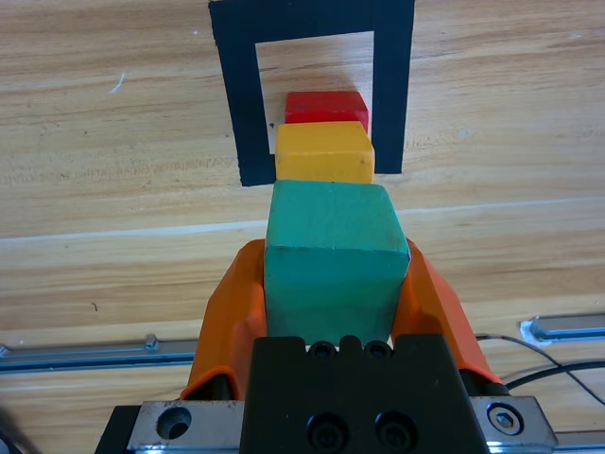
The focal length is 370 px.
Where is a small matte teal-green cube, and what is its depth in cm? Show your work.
Pixel: (337, 253)
Endpoints: (264, 260), (407, 266)
Apparent size = √((407 - 264)² + (266 - 260)²) = 143 px
Physical size ≈ 4.1 cm
Distance = focal length · physical size / apparent size = 370 · 4.1 / 143 = 10.6 cm
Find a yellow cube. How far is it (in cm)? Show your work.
Pixel: (331, 150)
Endpoints: (276, 152), (373, 152)
Apparent size = 373 - 276 = 97 px
Physical size ≈ 3.8 cm
Distance = focal length · physical size / apparent size = 370 · 3.8 / 97 = 14.5 cm
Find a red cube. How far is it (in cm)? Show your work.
Pixel: (305, 106)
Endpoints: (287, 103), (368, 112)
Apparent size = √((368 - 287)² + (112 - 103)²) = 81 px
Physical size ≈ 4.2 cm
Distance = focal length · physical size / apparent size = 370 · 4.2 / 81 = 19.2 cm
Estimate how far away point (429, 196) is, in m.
0.245
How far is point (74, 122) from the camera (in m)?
0.216
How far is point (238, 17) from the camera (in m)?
0.187
